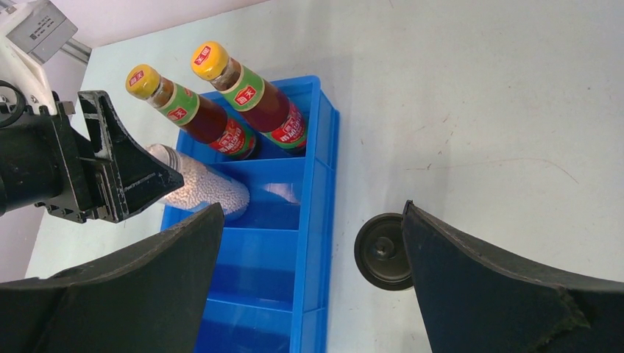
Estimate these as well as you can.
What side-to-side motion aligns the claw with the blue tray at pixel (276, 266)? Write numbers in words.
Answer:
left five centimetres
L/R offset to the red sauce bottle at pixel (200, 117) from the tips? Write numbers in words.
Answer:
left thirteen centimetres
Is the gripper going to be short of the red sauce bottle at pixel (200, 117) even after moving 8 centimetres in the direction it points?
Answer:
yes
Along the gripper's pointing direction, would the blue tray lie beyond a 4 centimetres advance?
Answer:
yes
